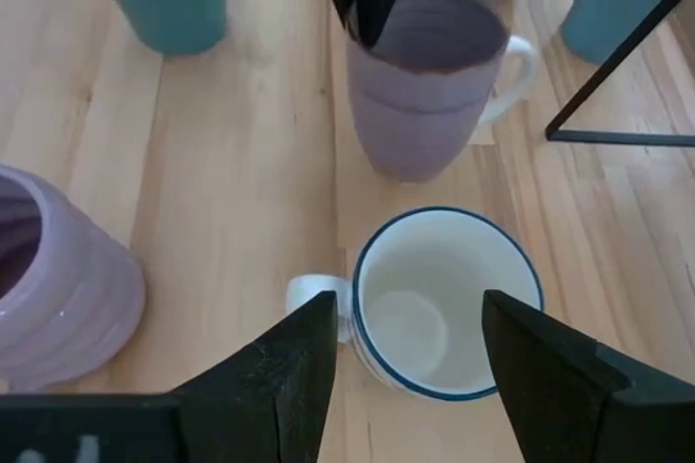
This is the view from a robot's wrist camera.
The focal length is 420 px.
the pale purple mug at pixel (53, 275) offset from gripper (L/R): left: 140 mm
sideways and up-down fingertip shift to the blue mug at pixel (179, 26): left: 161 mm / up: 93 mm
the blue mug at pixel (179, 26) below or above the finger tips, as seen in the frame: above
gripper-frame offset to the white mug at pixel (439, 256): right: 25 mm / down: 37 mm / forward: 117 mm
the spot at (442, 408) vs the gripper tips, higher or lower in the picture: lower
